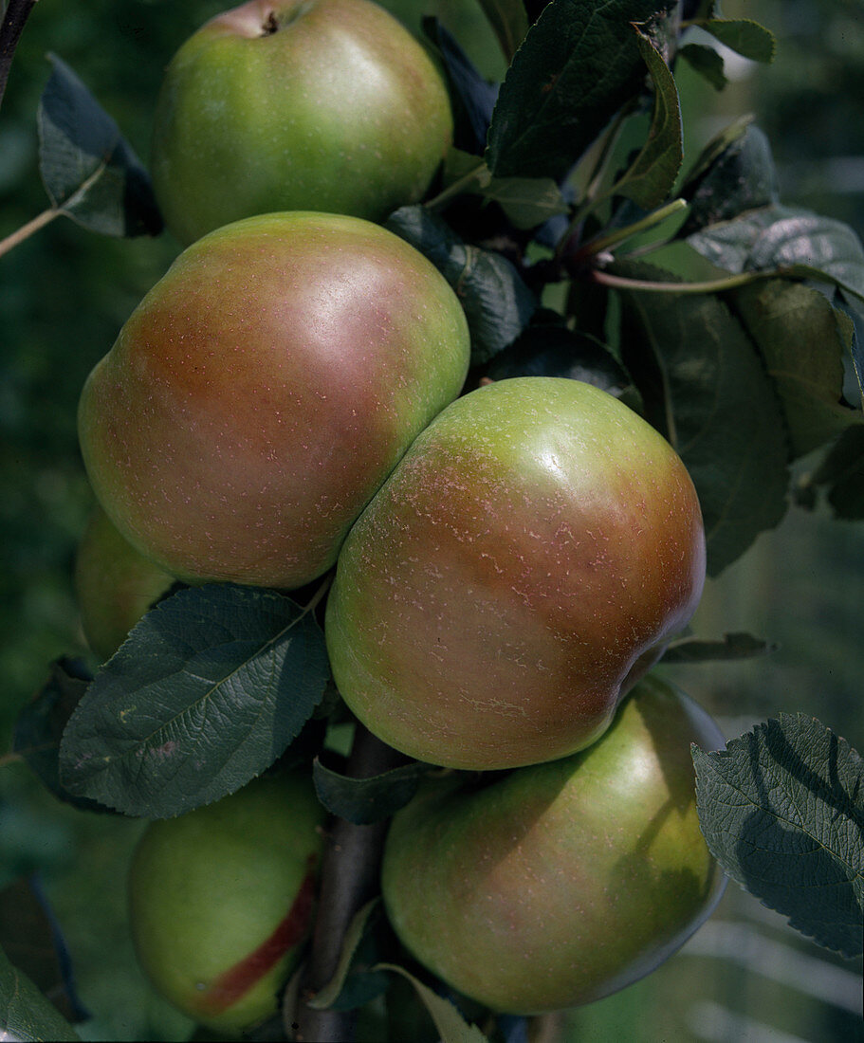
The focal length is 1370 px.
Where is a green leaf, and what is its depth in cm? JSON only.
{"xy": [707, 407], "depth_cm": 32.7}
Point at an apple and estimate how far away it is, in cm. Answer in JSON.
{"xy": [269, 393], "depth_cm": 26.2}
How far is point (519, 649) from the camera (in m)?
0.26
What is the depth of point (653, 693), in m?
0.31
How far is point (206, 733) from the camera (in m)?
0.28
